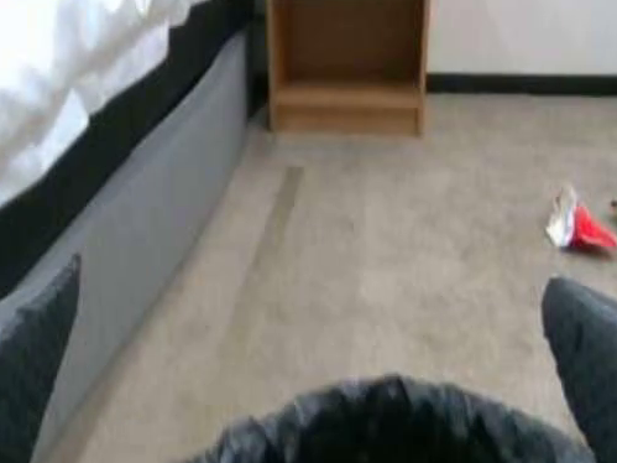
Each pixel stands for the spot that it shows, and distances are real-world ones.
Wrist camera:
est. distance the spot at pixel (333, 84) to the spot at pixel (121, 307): 959 mm
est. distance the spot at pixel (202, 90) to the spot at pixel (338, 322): 506 mm
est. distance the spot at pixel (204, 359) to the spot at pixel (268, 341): 99 mm
